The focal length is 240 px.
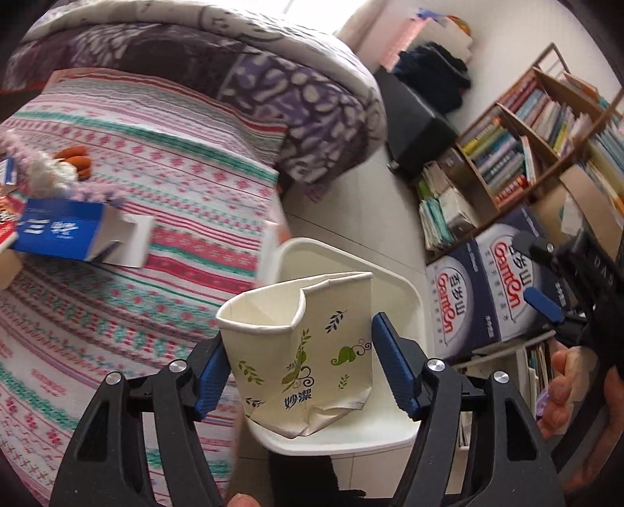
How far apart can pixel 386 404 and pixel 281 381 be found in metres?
0.277

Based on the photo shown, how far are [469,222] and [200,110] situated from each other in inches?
35.17

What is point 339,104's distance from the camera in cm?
38.2

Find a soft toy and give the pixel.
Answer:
(51, 171)

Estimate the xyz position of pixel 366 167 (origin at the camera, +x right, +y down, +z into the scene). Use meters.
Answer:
(0.272, -0.420, 1.034)

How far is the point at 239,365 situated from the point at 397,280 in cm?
27.9

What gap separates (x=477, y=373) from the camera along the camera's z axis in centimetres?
56.6

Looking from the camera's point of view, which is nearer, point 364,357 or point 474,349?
point 364,357

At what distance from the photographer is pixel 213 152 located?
0.258 meters

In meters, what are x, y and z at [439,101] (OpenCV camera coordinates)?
(0.909, -1.080, 1.204)

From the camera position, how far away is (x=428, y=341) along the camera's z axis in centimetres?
68.9

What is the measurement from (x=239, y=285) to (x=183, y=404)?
0.514 ft

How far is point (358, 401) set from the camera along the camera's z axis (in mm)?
114

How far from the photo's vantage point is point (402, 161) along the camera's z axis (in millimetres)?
1076

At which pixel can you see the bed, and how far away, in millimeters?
(155, 187), 212 millimeters

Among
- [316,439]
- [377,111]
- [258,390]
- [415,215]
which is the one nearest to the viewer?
[258,390]

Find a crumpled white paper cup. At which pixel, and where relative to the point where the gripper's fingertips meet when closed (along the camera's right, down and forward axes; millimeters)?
(304, 351), offset (-1, 11, -18)

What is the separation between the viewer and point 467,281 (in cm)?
65.2

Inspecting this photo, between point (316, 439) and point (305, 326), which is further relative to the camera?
point (316, 439)

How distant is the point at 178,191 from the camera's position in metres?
0.224

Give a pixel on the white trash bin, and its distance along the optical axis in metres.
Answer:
[405, 288], 0.328 metres
